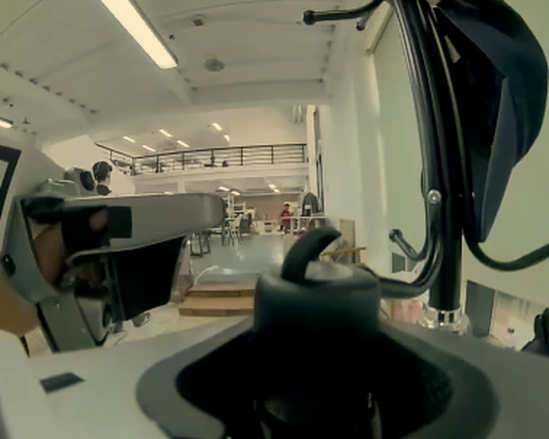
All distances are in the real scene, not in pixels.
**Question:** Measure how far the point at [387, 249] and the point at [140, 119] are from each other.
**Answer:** 3.681 meters

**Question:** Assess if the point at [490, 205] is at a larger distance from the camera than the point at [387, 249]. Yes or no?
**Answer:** no

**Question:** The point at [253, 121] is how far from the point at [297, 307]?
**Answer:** 4.012 meters

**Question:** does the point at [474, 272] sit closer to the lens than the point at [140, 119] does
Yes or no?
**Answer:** yes

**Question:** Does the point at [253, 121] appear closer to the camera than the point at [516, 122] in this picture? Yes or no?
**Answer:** no

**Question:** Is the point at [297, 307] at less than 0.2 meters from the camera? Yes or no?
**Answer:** yes

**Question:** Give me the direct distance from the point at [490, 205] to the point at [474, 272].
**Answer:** 0.917 meters

